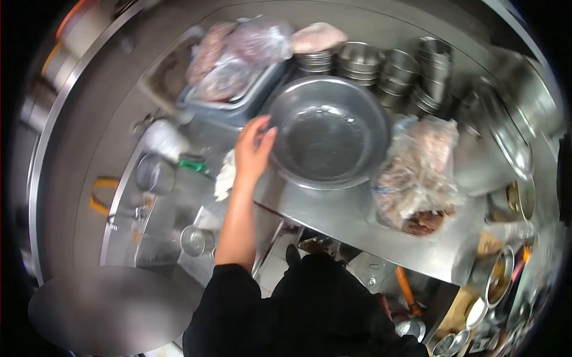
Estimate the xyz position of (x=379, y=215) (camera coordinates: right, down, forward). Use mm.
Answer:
(216, 88, 418)

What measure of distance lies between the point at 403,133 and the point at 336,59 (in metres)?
0.330

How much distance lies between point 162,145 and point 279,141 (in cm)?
46.7

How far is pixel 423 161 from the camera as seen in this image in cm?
36.3

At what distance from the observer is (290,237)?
1400 millimetres

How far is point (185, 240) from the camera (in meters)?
0.867

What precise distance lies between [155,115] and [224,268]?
73.8 cm

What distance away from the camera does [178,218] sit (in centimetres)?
92.1

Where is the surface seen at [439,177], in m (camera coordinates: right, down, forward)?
(0.371, -0.009, 0.354)

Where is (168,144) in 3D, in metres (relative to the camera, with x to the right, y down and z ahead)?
(-0.491, -0.143, 0.591)

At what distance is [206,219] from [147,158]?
0.525m

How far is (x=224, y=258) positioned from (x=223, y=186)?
299 millimetres

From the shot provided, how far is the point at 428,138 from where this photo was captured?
40.0cm

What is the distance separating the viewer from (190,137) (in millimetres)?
726

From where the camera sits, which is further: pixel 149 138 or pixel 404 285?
pixel 404 285

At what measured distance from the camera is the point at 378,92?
627 millimetres

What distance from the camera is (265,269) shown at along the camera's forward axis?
1365 mm

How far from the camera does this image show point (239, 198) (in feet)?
1.196

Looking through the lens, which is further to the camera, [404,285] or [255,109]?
[404,285]

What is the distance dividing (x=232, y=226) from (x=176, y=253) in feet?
2.798
